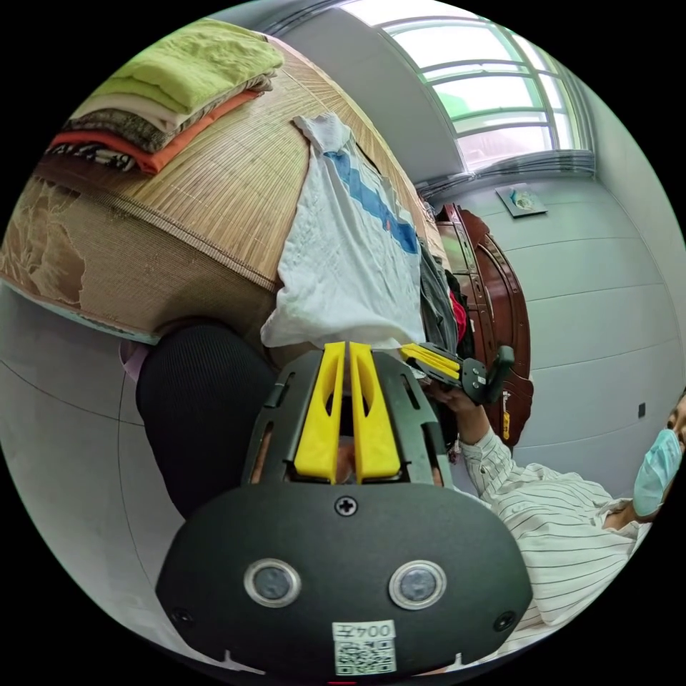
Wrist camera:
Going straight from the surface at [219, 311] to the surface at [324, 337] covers 0.172 metres.
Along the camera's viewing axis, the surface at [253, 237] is 0.253 metres out.
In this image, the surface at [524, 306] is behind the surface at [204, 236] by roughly 1.436 metres.
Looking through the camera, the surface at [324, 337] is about 0.321 metres away.
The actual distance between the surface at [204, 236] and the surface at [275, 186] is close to 0.204 metres.
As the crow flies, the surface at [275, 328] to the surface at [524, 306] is 2.488 metres.
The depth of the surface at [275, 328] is 0.258 metres.
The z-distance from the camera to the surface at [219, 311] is 0.268 metres.
